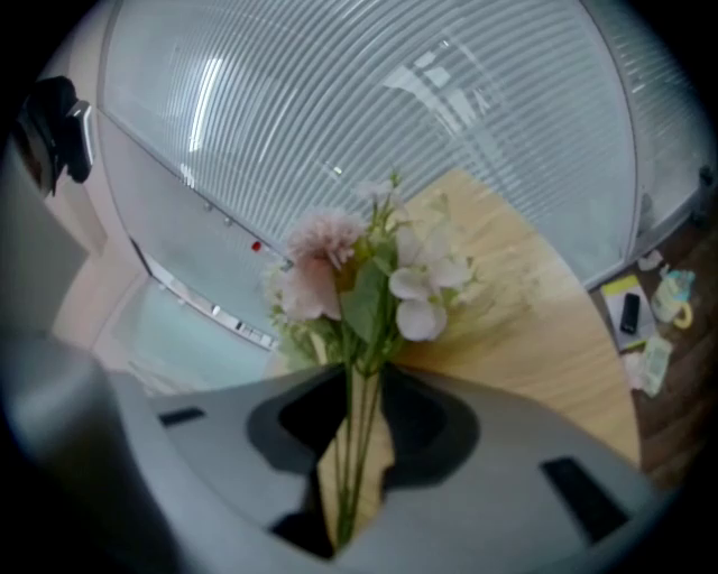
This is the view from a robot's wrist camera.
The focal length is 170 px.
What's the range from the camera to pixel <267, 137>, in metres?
Estimated at 0.295 m.

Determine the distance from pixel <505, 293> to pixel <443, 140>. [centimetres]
roughly 33.4 cm

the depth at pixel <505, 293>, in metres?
The camera is 0.098 m from pixel <505, 293>.

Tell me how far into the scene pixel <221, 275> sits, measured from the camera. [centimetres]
Depth: 75.0 cm.

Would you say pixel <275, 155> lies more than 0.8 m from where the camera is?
Nope

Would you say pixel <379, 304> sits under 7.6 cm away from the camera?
Nope

